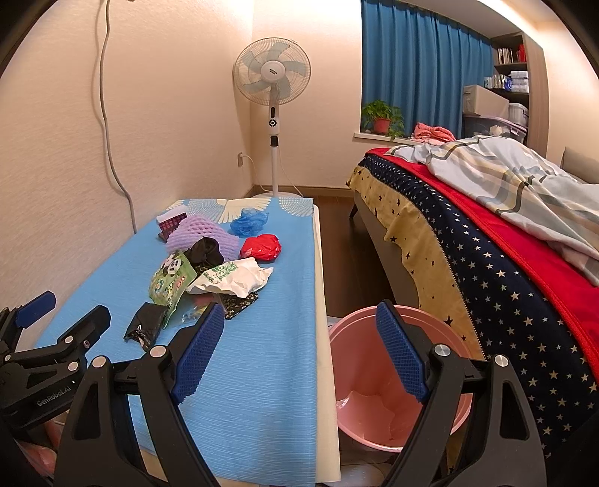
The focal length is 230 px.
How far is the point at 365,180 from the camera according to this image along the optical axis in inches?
41.10

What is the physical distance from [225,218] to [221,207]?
0.072m

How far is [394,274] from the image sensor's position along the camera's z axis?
0.637m

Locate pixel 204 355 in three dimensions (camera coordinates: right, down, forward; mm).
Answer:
(-39, 45, 81)

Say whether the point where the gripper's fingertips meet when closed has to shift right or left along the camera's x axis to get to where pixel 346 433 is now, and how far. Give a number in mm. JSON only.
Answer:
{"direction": "right", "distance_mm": 50}

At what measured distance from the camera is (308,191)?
1693 mm

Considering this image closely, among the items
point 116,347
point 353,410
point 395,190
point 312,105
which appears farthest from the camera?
point 312,105

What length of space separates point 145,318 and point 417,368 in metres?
0.333

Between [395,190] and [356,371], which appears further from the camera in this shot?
[395,190]

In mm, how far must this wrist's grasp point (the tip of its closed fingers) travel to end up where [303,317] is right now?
173

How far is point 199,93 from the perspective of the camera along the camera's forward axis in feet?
2.310

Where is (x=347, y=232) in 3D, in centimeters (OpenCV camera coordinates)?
(26.9, -7.5, 126.3)

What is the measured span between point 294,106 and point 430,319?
152.4cm

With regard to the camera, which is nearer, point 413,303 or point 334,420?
point 334,420

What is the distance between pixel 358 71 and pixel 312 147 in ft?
2.201

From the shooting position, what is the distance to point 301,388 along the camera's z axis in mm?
208

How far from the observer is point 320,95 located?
1.332 metres

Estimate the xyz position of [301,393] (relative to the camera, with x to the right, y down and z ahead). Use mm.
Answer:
(2, 151, 203)

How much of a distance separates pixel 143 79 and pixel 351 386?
3.103 ft

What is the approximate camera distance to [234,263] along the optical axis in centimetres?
37.9

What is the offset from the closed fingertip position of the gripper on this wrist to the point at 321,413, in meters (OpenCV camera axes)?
(0.021, 0.129, 0.054)

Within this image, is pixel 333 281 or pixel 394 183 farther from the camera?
pixel 333 281

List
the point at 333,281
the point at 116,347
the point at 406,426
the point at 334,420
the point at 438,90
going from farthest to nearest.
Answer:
1. the point at 438,90
2. the point at 333,281
3. the point at 406,426
4. the point at 116,347
5. the point at 334,420

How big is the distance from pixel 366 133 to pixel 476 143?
1.084 metres

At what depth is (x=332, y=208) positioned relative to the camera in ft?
4.989

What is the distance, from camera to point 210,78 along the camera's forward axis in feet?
2.493

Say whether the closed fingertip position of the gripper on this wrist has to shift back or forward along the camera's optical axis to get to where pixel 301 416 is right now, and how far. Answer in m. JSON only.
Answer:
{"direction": "forward", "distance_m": 0.051}
